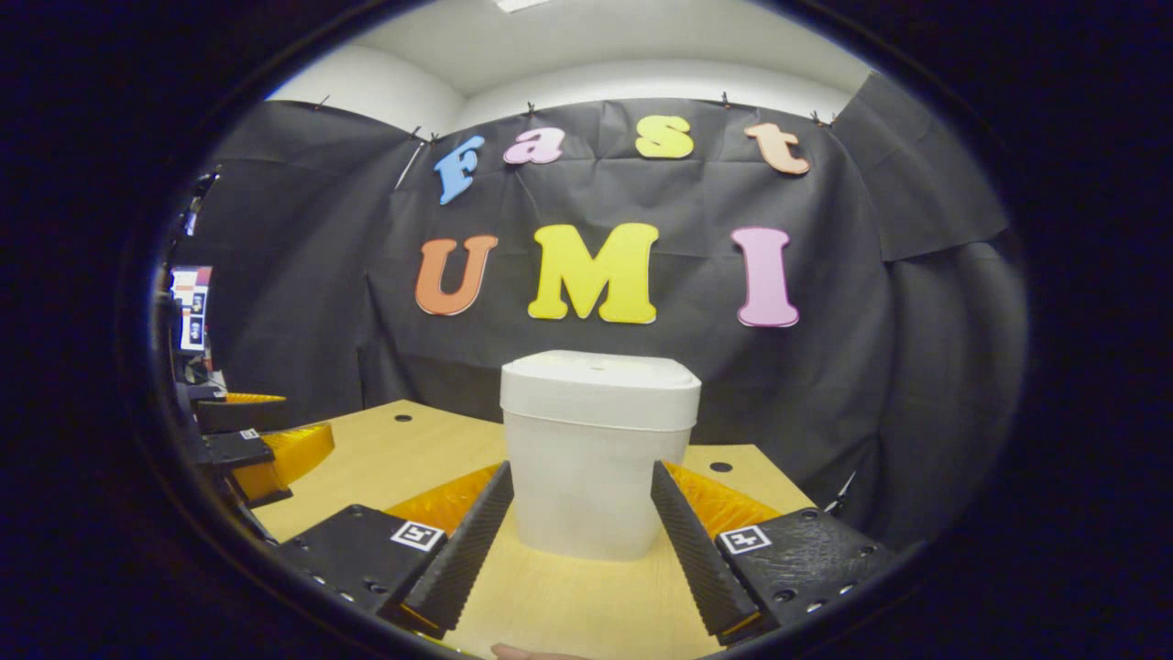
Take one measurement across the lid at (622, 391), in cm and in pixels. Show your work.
Actual size ≈ 18.8 cm
Edge pixels: (501, 382), (698, 397)
Size in pixels = √((698 - 501)² + (397 - 382)²) = 198 px
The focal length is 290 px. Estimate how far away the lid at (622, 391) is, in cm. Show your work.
Distance from the camera = focal length × actual size / size in pixels = 290 × 18.8 / 198 = 27.5 cm
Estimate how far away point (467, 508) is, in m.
0.095
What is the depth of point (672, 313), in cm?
72.5
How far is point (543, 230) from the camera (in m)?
0.808
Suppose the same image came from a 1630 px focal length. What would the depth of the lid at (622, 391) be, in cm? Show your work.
Distance from the camera = focal length × actual size / size in pixels = 1630 × 18.8 / 198 = 154.8 cm
